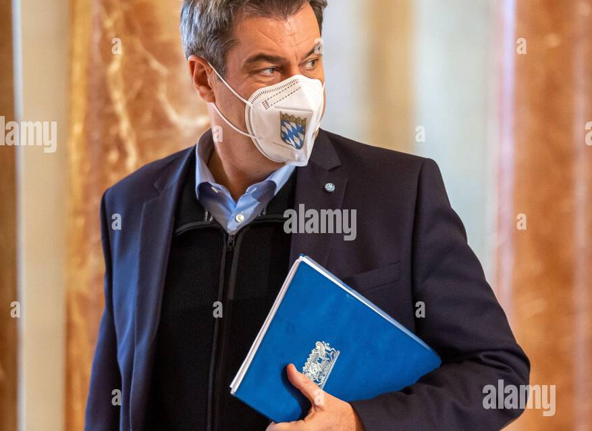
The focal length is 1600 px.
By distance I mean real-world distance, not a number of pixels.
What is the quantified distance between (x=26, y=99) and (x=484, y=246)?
1.31 m

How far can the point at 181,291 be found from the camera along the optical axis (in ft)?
8.80

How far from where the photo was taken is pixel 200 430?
2560mm

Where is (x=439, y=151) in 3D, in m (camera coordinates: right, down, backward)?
(0.39, -0.17, -4.36)

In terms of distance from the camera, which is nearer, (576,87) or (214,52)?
(214,52)

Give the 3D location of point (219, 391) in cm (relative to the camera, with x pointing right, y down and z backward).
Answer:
(-12, 28, -254)

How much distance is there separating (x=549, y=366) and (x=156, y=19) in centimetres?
135

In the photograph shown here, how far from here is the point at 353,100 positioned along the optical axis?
4386mm

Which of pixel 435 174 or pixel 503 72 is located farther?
pixel 503 72

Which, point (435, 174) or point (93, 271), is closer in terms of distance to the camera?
point (435, 174)

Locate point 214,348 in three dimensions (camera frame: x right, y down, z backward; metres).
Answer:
(-0.13, 0.22, -2.58)

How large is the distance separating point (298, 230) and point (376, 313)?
0.27m

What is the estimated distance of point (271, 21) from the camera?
8.95 feet

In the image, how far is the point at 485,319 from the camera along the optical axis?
8.31 feet

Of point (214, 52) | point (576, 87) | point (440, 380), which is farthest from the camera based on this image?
point (576, 87)

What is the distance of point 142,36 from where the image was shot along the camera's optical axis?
4.15 meters

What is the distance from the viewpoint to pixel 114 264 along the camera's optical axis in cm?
296

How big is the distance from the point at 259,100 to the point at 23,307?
176cm

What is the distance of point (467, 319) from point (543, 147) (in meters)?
1.62

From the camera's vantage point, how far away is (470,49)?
171 inches

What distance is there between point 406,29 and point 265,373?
2228 millimetres

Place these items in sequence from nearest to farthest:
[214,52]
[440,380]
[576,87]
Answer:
[440,380]
[214,52]
[576,87]

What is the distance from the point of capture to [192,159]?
2954 mm
